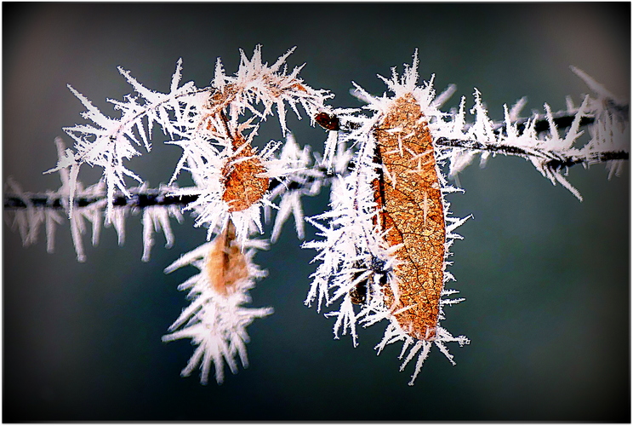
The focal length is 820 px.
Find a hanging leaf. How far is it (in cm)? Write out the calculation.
Pixel: (411, 216)
Opposite edges: (401, 97), (421, 339)
Span in the image = √((421 - 401)² + (339 - 97)²) = 243 px
True span ≈ 4.8 cm
Depth = focal length × true span / span in the image = 820 × 4.8 / 243 = 16.2 cm
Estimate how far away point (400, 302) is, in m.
0.164
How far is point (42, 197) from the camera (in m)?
0.184
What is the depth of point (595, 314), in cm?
18.5
